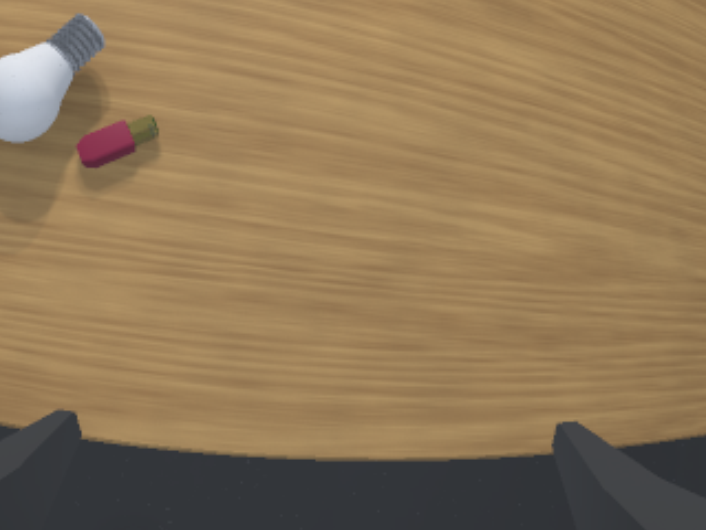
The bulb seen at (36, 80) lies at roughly 244 mm from the camera.
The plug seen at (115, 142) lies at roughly 281 mm from the camera.
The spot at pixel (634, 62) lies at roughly 432 mm from the camera.
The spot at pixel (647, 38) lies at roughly 447 mm from the camera.
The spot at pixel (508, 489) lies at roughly 1309 mm from the camera.
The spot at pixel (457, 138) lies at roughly 358 mm from the camera.
